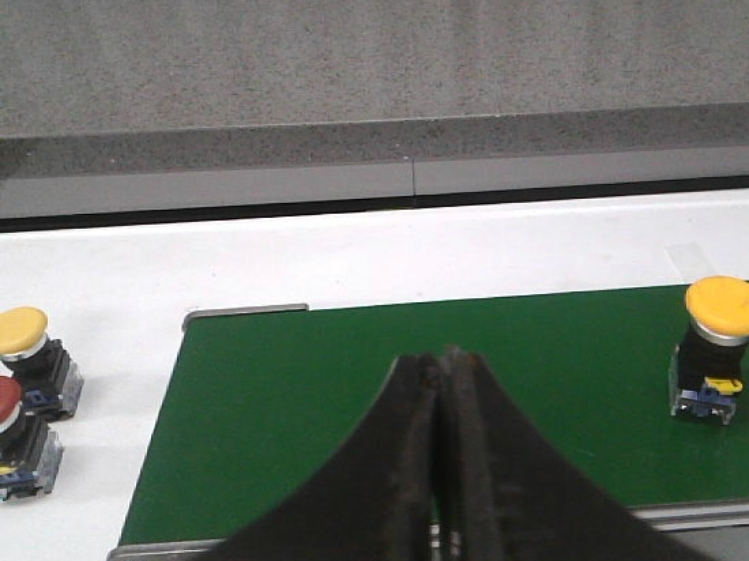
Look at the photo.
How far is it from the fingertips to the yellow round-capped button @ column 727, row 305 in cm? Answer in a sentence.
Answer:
The distance separating the yellow round-capped button @ column 727, row 305 from the fingertips is 25.9 centimetres.
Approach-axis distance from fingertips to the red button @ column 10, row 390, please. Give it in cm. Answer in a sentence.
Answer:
The approach depth from the fingertips to the red button @ column 10, row 390 is about 23.4 centimetres.
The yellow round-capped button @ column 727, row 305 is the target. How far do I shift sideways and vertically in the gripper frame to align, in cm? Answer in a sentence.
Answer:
To line the gripper up with the yellow round-capped button @ column 727, row 305 in its own frame, it should move 14.6 centimetres right and 7.2 centimetres down.
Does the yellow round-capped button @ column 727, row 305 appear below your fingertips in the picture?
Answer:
No.
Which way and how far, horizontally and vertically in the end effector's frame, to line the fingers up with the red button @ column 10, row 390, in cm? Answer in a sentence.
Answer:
The sideways and vertical offset from the gripper's axis to the red button @ column 10, row 390 is 23.6 centimetres left and 13.6 centimetres down.
